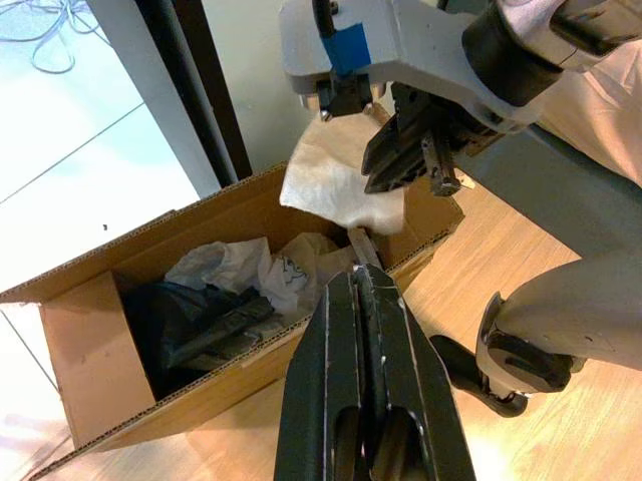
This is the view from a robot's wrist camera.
**What's the camera depth reading for point 19,146? Reply in plain English.**
Seen from the camera, point 19,146 lies at a depth of 90.7 cm.

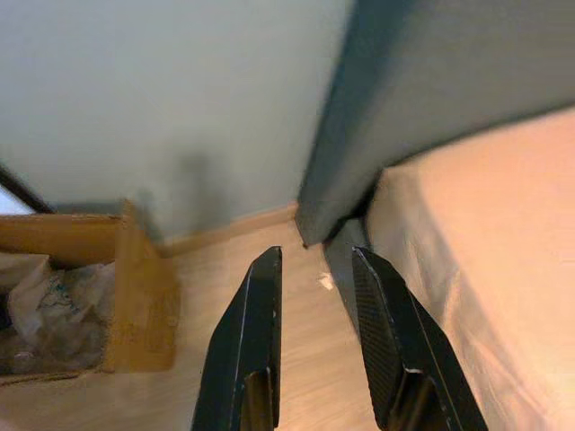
**What's the camera depth reading for the small pale scrap near 325,281? Reply in plain English.**
Seen from the camera, the small pale scrap near 325,281 lies at a depth of 81.8 cm.

